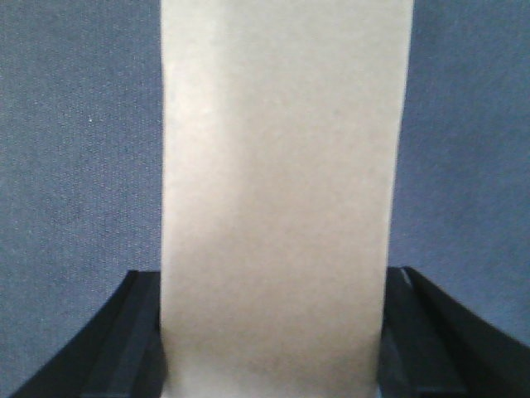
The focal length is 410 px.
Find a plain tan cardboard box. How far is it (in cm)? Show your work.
Location: (284, 90)
Opposite edges: (164, 198), (390, 199)
Size in pixels = √((390 − 164)² + (199 − 198)²) = 226 px
Real size ≈ 4.6 cm
Distance from the camera = focal length × real size ÷ size in pixels = 410 × 4.6 ÷ 226 = 8.3 cm
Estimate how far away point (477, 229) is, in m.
0.23
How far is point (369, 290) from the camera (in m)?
0.09
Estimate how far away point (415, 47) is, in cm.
22.3
